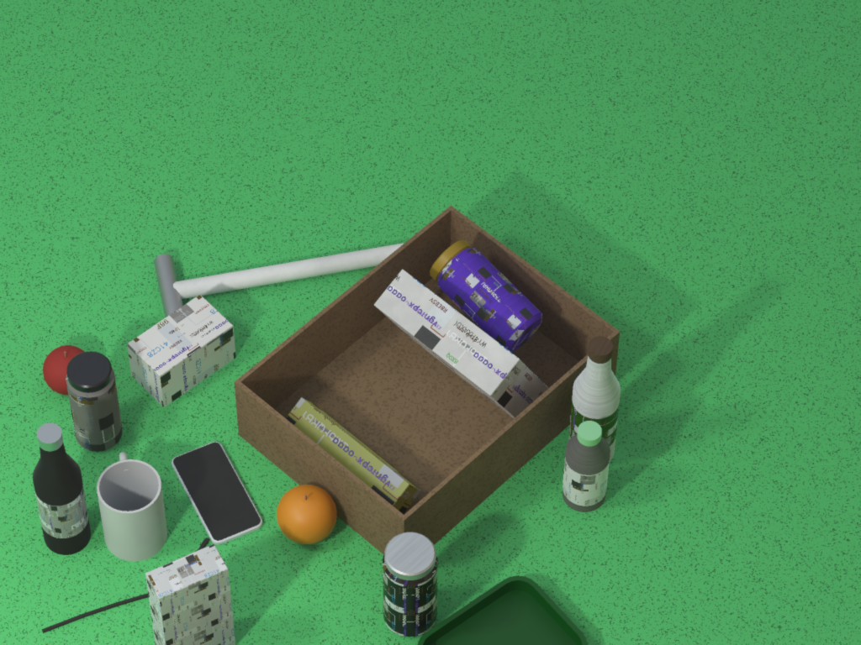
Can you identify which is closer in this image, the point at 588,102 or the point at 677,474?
the point at 677,474

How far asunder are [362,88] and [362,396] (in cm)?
53.8

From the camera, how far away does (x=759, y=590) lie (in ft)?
11.902

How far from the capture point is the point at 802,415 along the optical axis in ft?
12.424

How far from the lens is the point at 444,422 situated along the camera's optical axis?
3.773 meters

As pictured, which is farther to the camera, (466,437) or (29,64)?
(29,64)

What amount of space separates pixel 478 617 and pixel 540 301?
1.498 ft

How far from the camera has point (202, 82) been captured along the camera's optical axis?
4122mm

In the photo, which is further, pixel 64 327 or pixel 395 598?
pixel 64 327

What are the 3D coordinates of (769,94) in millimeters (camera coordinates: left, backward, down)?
(-484, -4116, -326)

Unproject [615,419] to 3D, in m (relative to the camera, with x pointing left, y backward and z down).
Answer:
(-0.236, -3.670, 0.123)

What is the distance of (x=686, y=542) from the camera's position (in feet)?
12.037

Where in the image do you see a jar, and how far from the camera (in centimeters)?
[486,296], 372.0 centimeters

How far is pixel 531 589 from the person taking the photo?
3607mm

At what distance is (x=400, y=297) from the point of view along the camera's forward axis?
12.137 feet

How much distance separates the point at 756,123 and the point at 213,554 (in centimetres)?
111.7

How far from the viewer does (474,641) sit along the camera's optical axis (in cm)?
357.8

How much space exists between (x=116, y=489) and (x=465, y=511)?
443 millimetres
